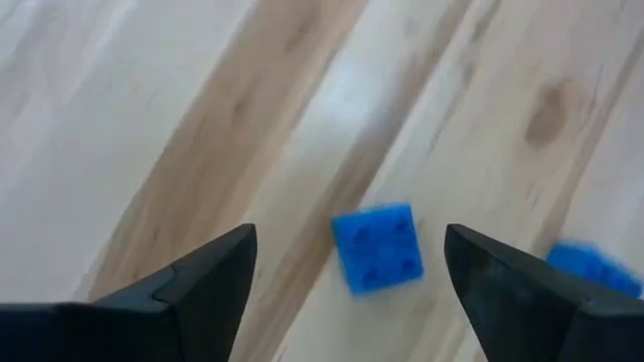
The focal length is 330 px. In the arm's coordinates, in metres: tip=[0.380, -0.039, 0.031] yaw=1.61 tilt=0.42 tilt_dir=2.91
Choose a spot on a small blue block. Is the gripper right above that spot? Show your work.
Small blue block: at (377, 246)
Going straight down, the gripper lands at: (341, 233)
Offset right in the image: about 0.015 m
Offset up in the image: about -0.006 m
Image right, in the arm's axes = (cos(yaw), sin(yaw)) = (cos(1.61), sin(1.61)) = (-0.039, 0.999)
Image up, in the arm's axes = (-sin(yaw), cos(yaw)) = (-0.999, -0.039)
Move = offset right * image right + offset up * image up = 0.015 * (-0.039, 0.999) + (-0.006) * (-0.999, -0.039) = (0.005, 0.015) m
New position = tip + move = (0.380, -0.039) + (0.005, 0.015) = (0.385, -0.024) m
Length of the move = sqrt(0.005^2 + 0.015^2) = 0.016 m
Lined up (within 0.02 m)? 0.016 < 0.02, so yes
